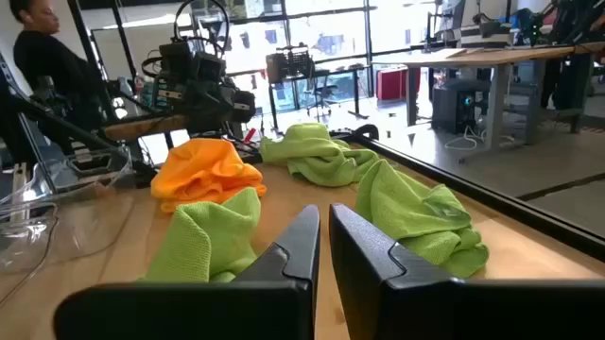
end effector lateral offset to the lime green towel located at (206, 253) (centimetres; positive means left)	8.6
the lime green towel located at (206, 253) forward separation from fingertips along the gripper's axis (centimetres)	10.9
